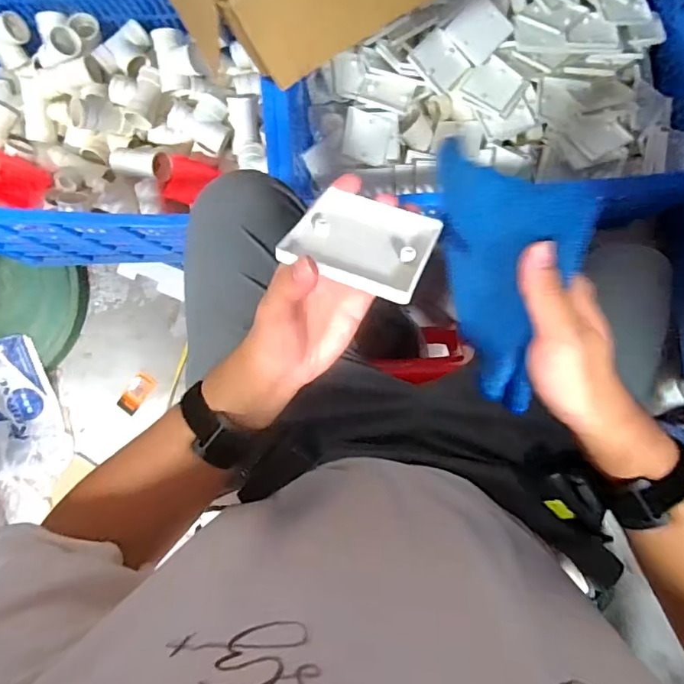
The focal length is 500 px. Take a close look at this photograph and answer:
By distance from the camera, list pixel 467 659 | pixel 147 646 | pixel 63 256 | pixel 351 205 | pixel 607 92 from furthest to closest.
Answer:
pixel 63 256, pixel 607 92, pixel 351 205, pixel 467 659, pixel 147 646

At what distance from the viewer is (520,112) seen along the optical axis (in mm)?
825

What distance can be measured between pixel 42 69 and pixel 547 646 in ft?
3.85

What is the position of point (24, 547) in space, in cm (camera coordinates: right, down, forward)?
(-20.7, 13.3, 34.1)

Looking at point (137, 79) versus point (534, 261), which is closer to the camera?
point (534, 261)

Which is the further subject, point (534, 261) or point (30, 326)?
point (30, 326)

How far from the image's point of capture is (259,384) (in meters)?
0.37

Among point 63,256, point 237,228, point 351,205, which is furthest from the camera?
point 63,256

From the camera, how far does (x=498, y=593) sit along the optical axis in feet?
1.00

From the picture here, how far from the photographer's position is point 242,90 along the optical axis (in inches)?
37.45

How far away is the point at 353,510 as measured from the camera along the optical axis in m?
0.38

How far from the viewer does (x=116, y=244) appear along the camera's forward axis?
0.98 metres

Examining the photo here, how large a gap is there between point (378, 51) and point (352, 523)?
77.3cm

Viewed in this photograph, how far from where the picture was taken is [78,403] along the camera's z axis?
1195 millimetres

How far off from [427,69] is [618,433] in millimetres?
724

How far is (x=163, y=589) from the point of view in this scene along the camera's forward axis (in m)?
0.28

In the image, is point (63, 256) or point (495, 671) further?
point (63, 256)

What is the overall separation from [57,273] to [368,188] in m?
0.77

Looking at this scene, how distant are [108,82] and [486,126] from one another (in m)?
0.72

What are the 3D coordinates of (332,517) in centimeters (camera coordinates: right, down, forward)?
(-0.6, 12.6, 37.4)

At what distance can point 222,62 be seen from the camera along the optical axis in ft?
3.23

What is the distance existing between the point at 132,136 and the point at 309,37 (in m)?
0.55

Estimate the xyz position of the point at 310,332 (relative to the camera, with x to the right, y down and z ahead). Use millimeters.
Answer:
(-23, -9, 366)
